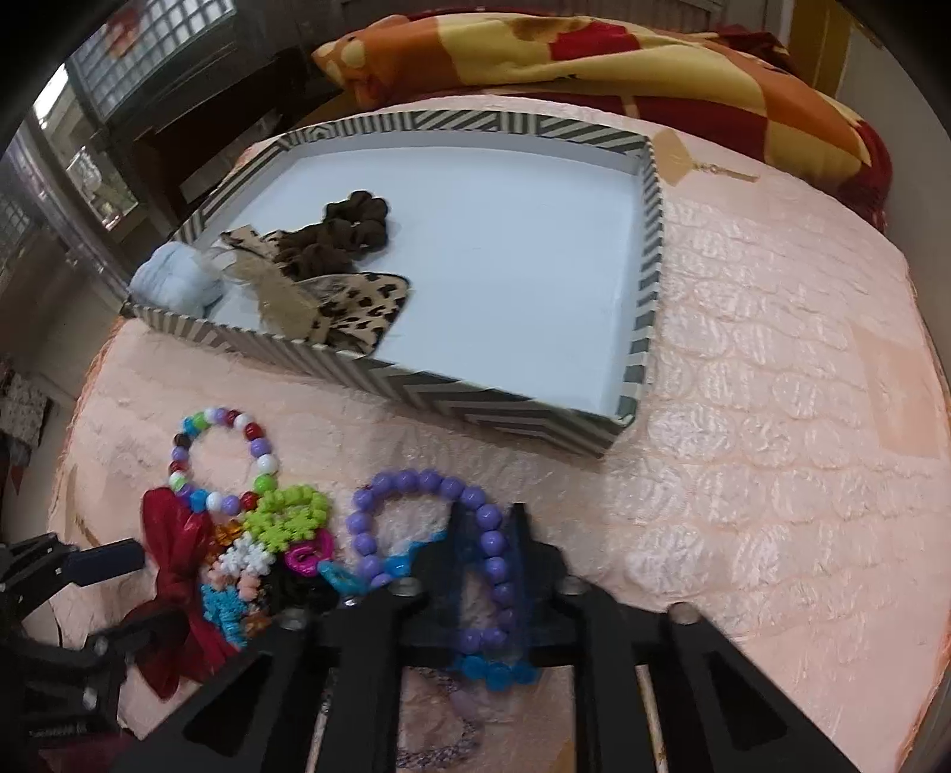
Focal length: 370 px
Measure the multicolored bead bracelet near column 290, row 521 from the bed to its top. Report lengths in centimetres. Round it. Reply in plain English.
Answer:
As it sits, the multicolored bead bracelet near column 290, row 521 is 2 centimetres tall.
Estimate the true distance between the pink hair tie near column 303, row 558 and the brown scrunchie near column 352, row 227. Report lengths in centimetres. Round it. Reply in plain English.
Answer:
Measured point to point, the pink hair tie near column 303, row 558 and the brown scrunchie near column 352, row 227 are 16 centimetres apart.
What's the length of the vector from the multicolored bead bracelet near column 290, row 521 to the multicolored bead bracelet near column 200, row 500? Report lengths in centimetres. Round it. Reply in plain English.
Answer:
The real-world distance between the multicolored bead bracelet near column 290, row 521 and the multicolored bead bracelet near column 200, row 500 is approximately 5 centimetres.
